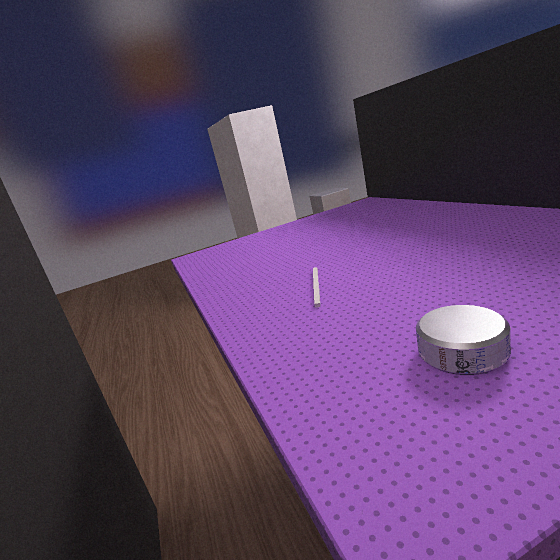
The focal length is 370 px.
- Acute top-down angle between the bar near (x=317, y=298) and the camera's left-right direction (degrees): 86°
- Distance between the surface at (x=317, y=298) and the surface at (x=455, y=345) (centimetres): 25.9 centimeters
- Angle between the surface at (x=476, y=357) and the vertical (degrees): 0°
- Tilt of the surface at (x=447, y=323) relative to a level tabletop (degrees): 0°
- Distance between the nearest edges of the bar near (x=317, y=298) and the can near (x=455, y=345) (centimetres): 17.9 centimeters
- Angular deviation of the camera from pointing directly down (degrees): 71°
